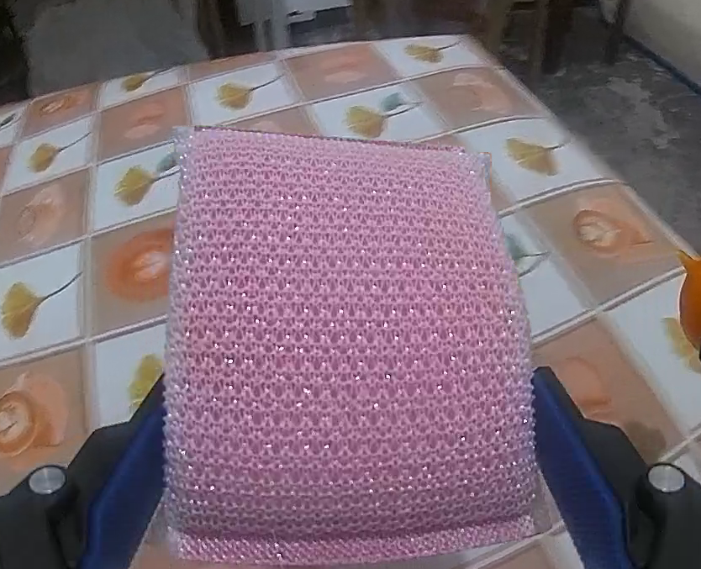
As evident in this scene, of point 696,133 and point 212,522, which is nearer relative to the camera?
point 212,522

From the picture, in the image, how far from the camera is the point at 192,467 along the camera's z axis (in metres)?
0.093

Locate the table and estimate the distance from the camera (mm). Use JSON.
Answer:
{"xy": [22, 230], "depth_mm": 361}

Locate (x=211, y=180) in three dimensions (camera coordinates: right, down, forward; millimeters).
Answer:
(-32, -24, 114)

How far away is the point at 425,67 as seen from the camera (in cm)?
47.4

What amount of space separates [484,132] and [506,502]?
350 mm

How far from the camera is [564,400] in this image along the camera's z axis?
9.9 cm

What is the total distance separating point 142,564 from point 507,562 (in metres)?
0.171

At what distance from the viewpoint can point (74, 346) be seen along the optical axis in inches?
11.44

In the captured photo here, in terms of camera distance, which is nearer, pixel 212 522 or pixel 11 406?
pixel 212 522

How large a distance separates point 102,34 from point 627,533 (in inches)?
57.67

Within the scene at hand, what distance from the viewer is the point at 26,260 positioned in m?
0.339

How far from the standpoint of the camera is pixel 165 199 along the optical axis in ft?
1.222

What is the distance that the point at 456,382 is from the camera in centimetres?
10.4

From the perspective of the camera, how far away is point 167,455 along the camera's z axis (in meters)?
0.094

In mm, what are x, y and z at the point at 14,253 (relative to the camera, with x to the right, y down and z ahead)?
(-265, -20, 345)

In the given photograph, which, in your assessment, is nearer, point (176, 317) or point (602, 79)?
point (176, 317)

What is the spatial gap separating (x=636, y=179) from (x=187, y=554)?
1255 millimetres
